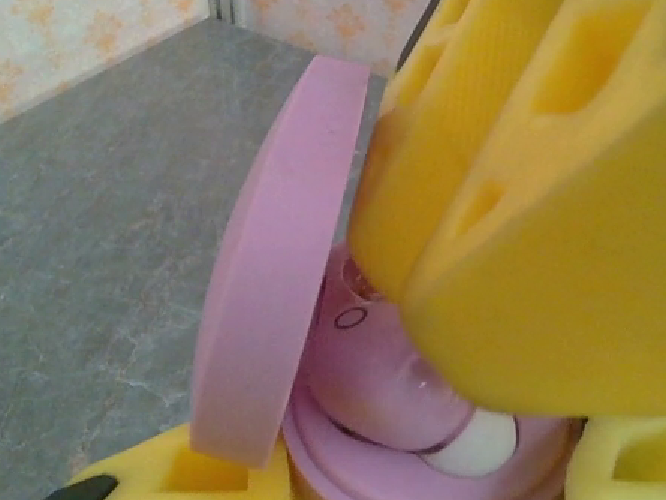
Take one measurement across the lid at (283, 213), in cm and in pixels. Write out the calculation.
Actual size ≈ 5.0 cm
Edge pixels: (218, 456), (326, 59)
Size in pixels = √((326 - 218)² + (456 - 59)²) = 411 px
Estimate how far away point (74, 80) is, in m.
0.691
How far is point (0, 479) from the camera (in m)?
0.360
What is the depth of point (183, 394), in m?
0.419
